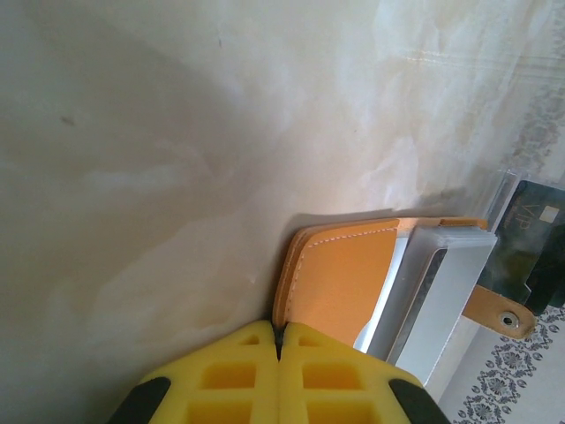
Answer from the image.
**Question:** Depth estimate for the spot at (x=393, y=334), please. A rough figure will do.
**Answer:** about 6 inches

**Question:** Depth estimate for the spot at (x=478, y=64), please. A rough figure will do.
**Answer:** about 5 inches

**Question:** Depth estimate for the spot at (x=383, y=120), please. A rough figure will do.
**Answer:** about 4 inches

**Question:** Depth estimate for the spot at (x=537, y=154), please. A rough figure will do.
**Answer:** about 12 inches

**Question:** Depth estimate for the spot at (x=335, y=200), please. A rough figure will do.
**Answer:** about 4 inches

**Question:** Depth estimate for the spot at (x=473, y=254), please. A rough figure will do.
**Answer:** about 6 inches

